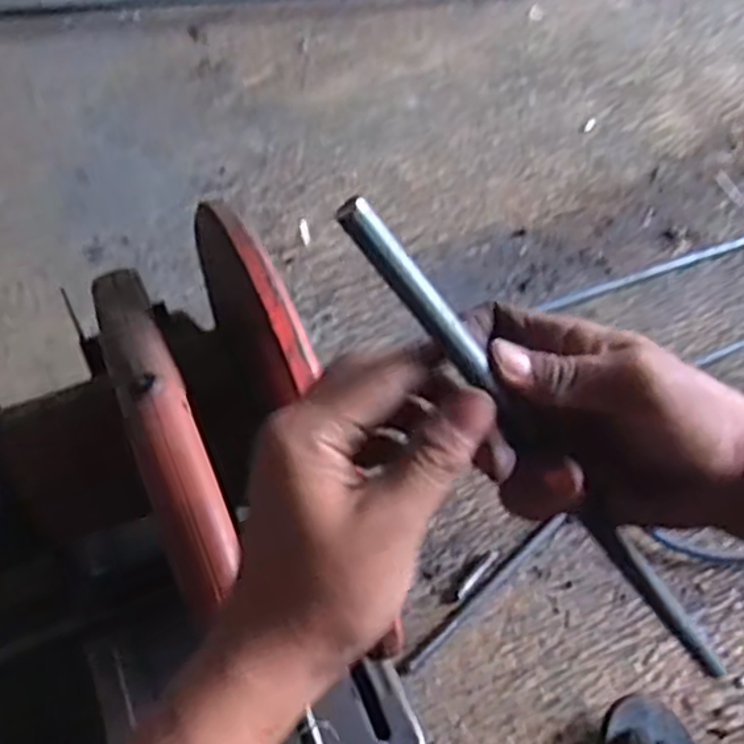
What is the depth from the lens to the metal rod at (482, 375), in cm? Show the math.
Edges: (345, 202), (721, 677)
Actual size parallel to the image plane ≈ 24.5 cm
Size in the image = sqrt((721 - 345)^2 + (677 - 202)^2) = 606 px
Focal length ≈ 780 px
Distance = focal length * actual size / size in the image = 780 * 24.5 / 606 = 31.5 cm
